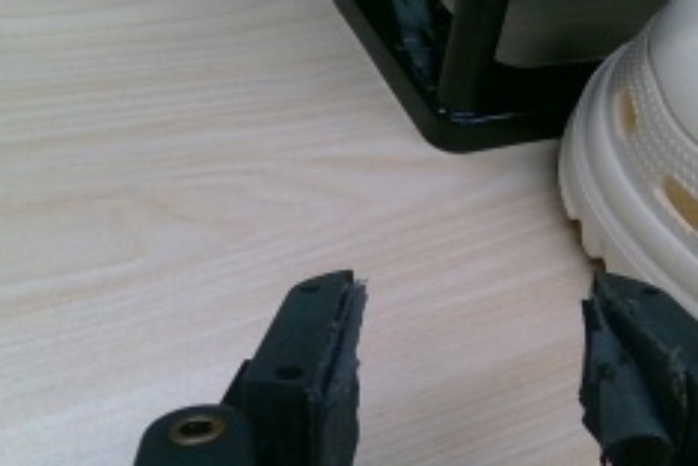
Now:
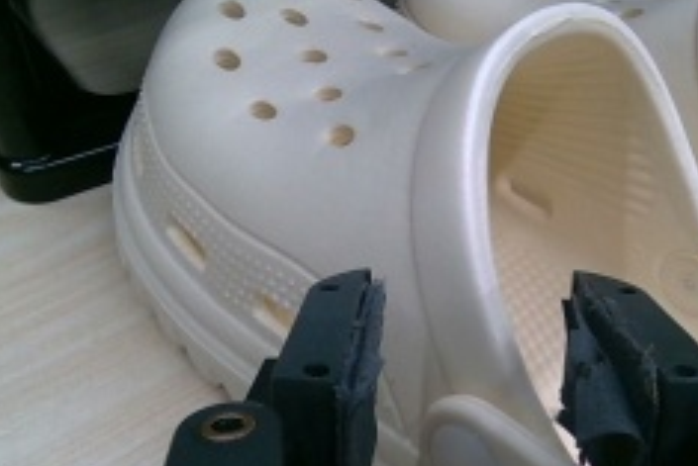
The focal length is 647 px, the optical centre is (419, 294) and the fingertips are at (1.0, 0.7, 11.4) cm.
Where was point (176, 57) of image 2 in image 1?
[694, 41]
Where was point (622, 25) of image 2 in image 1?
out of view
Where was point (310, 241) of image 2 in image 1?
out of view
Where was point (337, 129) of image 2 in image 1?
out of view
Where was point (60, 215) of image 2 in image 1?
[472, 166]
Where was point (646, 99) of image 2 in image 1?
out of view
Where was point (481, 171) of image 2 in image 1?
out of view
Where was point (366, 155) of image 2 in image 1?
out of view
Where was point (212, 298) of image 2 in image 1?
out of view
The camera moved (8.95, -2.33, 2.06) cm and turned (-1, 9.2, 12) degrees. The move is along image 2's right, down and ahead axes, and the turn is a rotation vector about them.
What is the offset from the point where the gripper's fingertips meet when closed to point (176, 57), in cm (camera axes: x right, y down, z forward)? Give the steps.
Match in image 1: (694, 41)
Lens distortion: small
With the camera's turn undone = (694, 41) rotated by (1, -9.2, -12) degrees = (524, 1)
Disparity in x = 524 - 176 = 348 px
Pixels from centre = 524 - 419 = 105 px
Depth = (focal length * move right - pixels from centre * move ahead) / disparity = (647 * 8.95 - 105 * 2.06) / 348 = (5790.65 - 216.3) / 348 = 5574.35 / 348 = 16.0 cm
Right of the camera = (x - centre x) * depth / focal length = (176 - 419) * 16.0 / 647 = -6.0 cm
Down from the camera = (y - centre y) * depth / focal length = (57 - 294) * 16.0 / 647 = -5.9 cm
Offset = (right, down, depth) - fingertips = (-6.0, -5.9, 16.0) - (1.0, 0.7, 11.4) = (-7.0, -6.6, 4.6) cm
Between the fingers? no
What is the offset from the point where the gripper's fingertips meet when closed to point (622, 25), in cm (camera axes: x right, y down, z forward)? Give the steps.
Match in image 1: out of view, so can't triangulate
Depth by eye ~ 13.7 cm
Right of the camera = (x - centre x) * depth / focal length = (622 - 419) * 13.7 / 647 = 4.3 cm
Down from the camera = (y - centre y) * depth / focal length = (25 - 294) * 13.7 / 647 = -5.7 cm
Offset = (right, down, depth) - fingertips = (4.3, -5.7, 13.7) - (1.0, 0.7, 11.4) = (3.3, -6.4, 2.3) cm
Between the fingers? no
